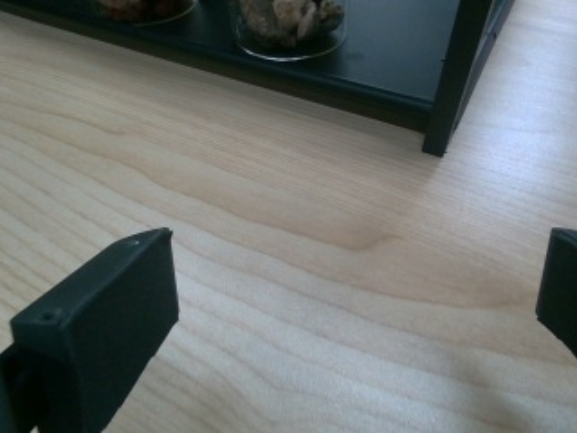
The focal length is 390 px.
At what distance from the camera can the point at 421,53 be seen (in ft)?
0.67

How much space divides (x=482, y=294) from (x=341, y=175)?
73 millimetres

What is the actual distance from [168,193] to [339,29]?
127mm

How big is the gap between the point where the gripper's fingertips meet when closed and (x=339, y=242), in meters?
0.03

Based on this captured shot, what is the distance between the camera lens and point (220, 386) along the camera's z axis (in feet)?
0.37

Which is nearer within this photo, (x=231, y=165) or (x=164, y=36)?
(x=231, y=165)

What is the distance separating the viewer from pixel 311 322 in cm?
12.4

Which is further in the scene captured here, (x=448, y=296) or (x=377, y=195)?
(x=377, y=195)

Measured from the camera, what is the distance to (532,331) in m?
0.12

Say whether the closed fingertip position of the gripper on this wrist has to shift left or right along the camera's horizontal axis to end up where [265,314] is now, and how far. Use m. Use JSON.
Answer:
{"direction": "left", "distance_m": 0.026}

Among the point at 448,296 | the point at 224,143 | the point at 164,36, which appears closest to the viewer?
the point at 448,296

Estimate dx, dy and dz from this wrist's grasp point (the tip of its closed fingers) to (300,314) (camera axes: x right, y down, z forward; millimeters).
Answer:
(-15, 25, 14)

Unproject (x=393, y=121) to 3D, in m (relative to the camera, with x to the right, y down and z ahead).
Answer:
(0.051, -0.046, 0.185)

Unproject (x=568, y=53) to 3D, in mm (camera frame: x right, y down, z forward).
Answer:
(172, -100, 224)

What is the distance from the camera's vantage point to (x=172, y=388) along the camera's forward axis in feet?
0.38

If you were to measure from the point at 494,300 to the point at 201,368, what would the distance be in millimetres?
95

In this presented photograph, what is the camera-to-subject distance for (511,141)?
0.572 feet

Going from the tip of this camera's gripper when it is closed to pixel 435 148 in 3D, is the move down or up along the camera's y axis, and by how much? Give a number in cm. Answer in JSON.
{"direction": "up", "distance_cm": 3.6}

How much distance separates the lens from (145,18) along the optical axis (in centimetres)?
24.2

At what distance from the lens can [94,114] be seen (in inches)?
8.05

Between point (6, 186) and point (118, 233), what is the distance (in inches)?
2.37

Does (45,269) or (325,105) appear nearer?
(45,269)

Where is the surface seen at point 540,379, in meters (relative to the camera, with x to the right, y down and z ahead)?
(0.073, 0.047, 0.107)

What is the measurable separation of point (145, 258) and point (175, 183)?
9.4 cm

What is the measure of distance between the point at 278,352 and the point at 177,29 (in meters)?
0.20

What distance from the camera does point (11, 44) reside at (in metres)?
0.26

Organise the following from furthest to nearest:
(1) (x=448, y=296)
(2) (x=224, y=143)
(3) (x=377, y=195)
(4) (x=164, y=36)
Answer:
1. (4) (x=164, y=36)
2. (2) (x=224, y=143)
3. (3) (x=377, y=195)
4. (1) (x=448, y=296)
